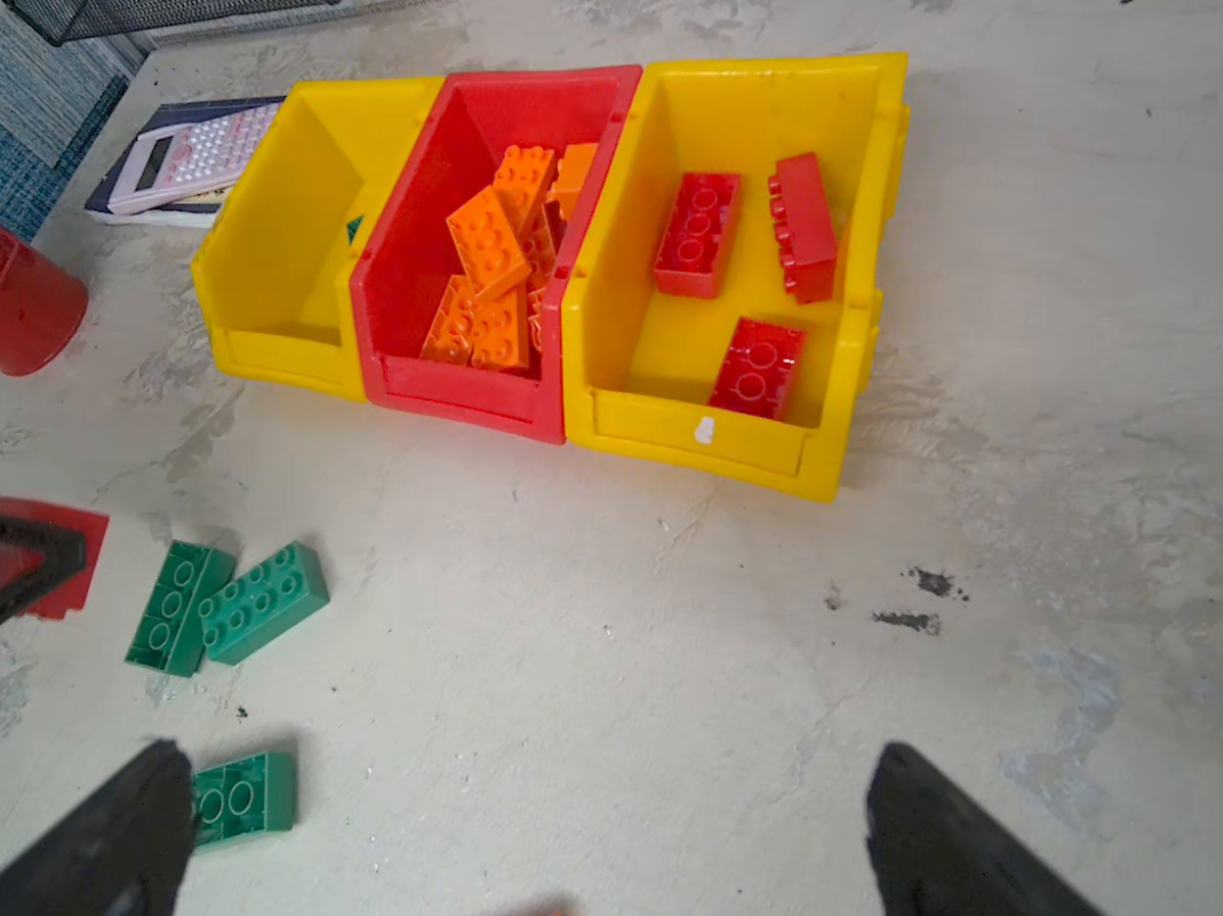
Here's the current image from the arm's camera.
### In a top-to-bottom list of what's in the photo, would the green brick near (278,595) be placed after the calculator?
A) no
B) yes
B

### If depth keying removed only the more distant of the green brick near (278,595) and the calculator, would the calculator stay in the picture?
A) no
B) yes
A

### If a grasp were aimed at the exact centre of this view, on which side of the gripper would the calculator be, right or left?
A) left
B) right
A

### Rotating the picture 90 degrees counterclockwise, which would sit farther left, the calculator or the green brick near (278,595)?
A) the green brick
B) the calculator
B

